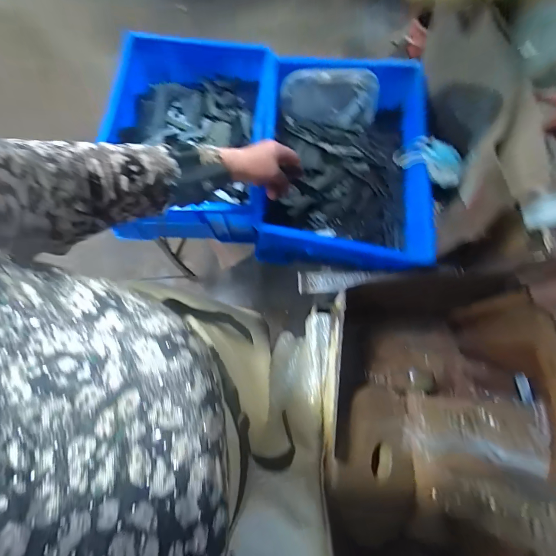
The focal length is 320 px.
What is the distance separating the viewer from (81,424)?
0.150 m

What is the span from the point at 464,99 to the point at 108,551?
2.113ft

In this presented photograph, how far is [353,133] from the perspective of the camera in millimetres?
670

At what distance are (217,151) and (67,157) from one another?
0.595ft

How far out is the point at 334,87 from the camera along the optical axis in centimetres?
66.6

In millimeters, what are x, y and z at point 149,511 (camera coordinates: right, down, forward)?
(-63, 114, 158)

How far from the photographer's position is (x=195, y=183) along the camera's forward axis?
376 millimetres

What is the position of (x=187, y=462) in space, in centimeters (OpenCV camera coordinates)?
(-4.9, 9.9, 17.4)

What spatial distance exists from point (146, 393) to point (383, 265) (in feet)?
1.565

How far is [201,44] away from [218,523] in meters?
0.806

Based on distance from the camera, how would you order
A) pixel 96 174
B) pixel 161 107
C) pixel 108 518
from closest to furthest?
pixel 108 518 < pixel 96 174 < pixel 161 107

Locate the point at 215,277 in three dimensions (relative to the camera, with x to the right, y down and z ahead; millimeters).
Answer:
(-236, -1, 1217)

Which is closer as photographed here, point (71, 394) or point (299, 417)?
point (71, 394)

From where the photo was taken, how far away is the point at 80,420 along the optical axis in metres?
0.150

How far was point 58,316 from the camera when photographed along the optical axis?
16.2 cm

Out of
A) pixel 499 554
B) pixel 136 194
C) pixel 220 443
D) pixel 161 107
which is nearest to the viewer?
pixel 220 443

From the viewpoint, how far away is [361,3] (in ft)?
5.620

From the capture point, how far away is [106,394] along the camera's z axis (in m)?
0.159

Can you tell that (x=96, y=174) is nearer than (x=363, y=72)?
Yes

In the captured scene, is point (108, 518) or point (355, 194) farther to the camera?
point (355, 194)

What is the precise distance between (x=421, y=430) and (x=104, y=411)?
48.1 centimetres

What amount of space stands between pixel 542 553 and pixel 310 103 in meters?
0.780

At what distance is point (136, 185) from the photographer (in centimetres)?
35.9
